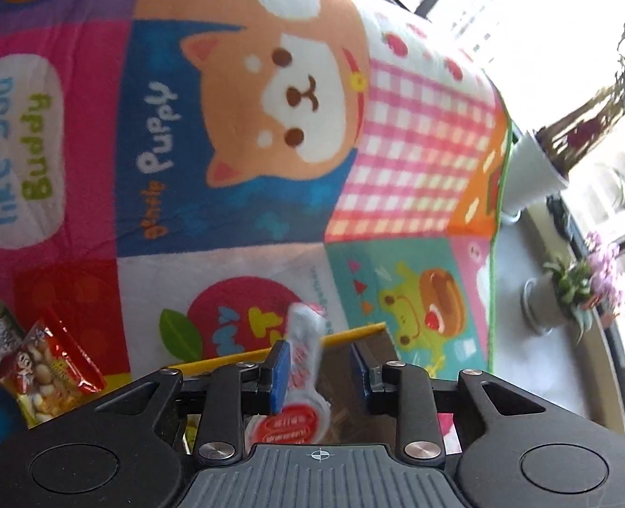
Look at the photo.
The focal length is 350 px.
play mat (x, y):
[178, 144]
point [225, 418] distance from point [463, 3]:
2665 mm.
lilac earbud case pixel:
Lilac earbud case not visible.
